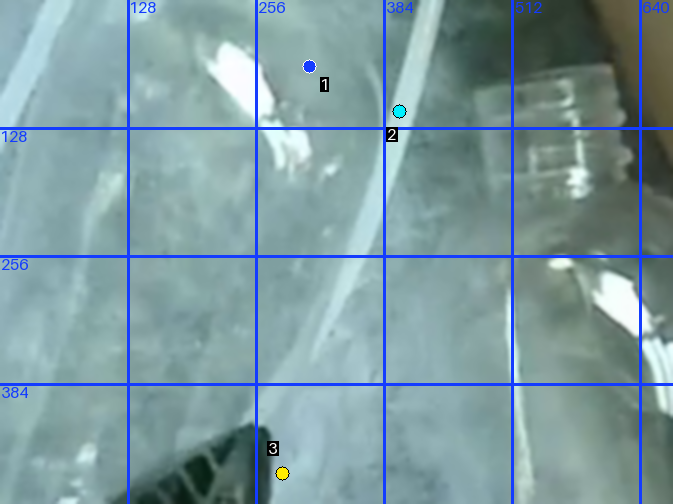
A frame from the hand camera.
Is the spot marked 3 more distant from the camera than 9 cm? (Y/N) Y
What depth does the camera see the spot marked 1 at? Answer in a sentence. It's about 14.4 cm away.
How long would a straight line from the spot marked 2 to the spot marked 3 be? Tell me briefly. Somewhere around 6.0 cm.
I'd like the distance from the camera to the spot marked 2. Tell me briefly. Estimated at 14.6 cm.
